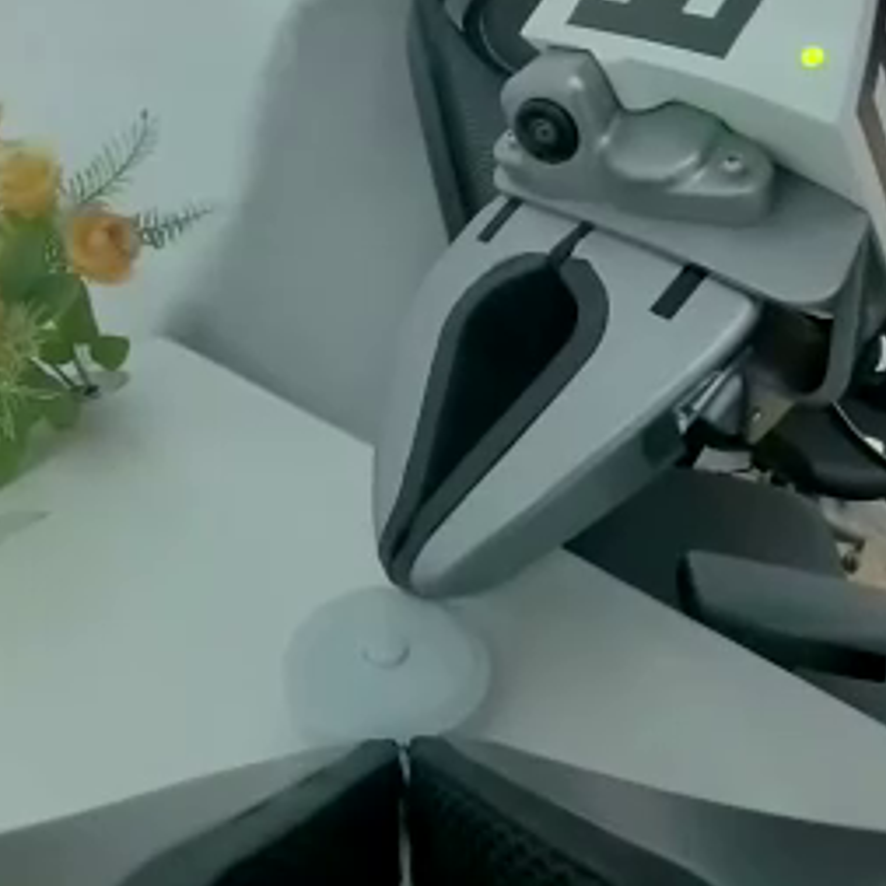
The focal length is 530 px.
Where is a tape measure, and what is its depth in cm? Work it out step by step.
Pixel: (383, 667)
Edge pixels: (284, 668), (486, 659)
Apparent size = √((486 - 284)² + (668 - 659)²) = 202 px
True size ≈ 5.4 cm
Depth = focal length · true size / apparent size = 530 · 5.4 / 202 = 14.2 cm
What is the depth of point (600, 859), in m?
0.056
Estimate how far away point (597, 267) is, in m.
0.119
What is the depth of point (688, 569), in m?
0.355
